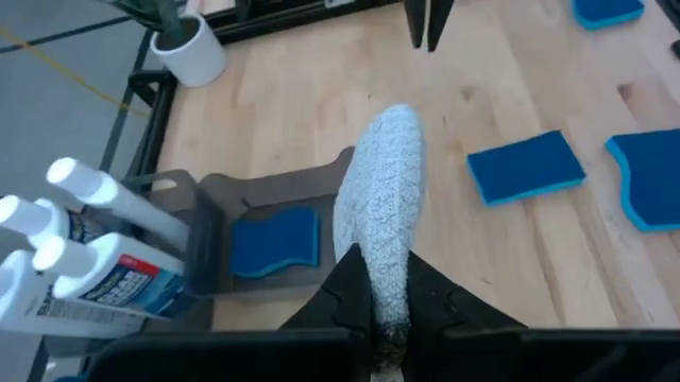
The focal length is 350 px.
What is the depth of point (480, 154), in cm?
39.3
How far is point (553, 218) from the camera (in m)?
0.356
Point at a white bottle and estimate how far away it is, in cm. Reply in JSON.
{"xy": [34, 313], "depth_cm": 29.3}
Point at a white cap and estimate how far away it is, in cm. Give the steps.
Pixel: (24, 216)
Edges: (17, 231), (28, 202)
Apparent span = √((28 - 17)² + (231 - 202)²) = 31 px
Real span ≈ 2.7 cm
Depth = focal length × real span / apparent span = 350 × 2.7 / 31 = 30.5 cm
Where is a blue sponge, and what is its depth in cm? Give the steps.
Pixel: (521, 170)
Edges: (476, 183), (573, 155)
Apparent span = √((573 - 476)² + (183 - 155)²) = 101 px
Real span ≈ 10.5 cm
Depth = focal length × real span / apparent span = 350 × 10.5 / 101 = 36.4 cm
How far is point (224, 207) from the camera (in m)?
0.417
